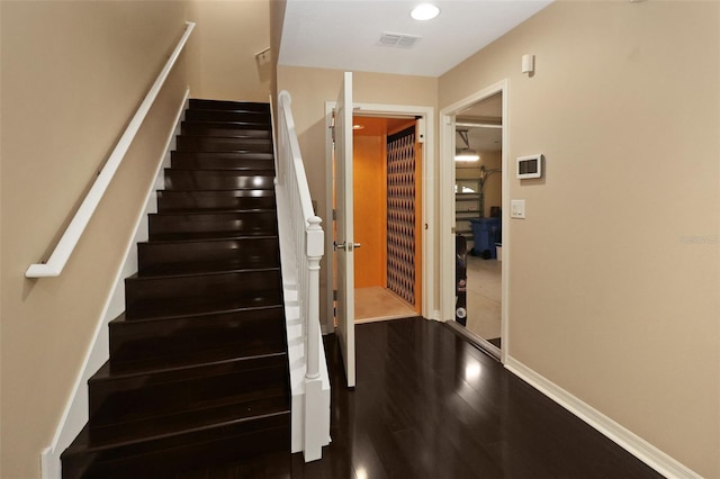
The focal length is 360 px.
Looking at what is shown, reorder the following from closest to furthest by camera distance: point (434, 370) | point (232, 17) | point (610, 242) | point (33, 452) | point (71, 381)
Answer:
point (33, 452), point (71, 381), point (610, 242), point (434, 370), point (232, 17)

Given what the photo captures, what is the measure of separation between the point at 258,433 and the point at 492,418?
4.21 ft

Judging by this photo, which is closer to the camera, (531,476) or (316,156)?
(531,476)

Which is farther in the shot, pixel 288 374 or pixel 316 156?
pixel 316 156

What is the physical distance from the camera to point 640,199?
173 centimetres

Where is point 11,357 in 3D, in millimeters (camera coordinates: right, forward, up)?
(-1173, 1208, -396)

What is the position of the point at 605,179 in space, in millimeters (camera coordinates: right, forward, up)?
(1300, 1896, 318)

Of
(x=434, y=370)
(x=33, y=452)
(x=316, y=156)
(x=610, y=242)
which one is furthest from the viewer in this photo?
(x=316, y=156)

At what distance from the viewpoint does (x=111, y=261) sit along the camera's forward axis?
198 centimetres

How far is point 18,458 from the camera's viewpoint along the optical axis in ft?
4.05

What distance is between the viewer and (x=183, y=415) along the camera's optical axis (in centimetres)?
175

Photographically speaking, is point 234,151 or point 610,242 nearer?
point 610,242

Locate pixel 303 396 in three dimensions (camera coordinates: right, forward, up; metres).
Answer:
(-0.28, 1.76, -0.77)

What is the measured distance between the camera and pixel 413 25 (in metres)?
2.46

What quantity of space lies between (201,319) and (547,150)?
7.64 ft

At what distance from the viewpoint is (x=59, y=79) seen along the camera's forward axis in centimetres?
147

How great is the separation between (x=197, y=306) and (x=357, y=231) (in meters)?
3.18

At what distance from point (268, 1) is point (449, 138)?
364 cm

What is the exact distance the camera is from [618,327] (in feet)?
6.11

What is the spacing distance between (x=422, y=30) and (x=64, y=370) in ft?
9.32

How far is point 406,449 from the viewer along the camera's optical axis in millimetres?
1807

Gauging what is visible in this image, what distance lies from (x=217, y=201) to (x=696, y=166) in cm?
291

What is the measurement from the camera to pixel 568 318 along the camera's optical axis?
2.15 metres
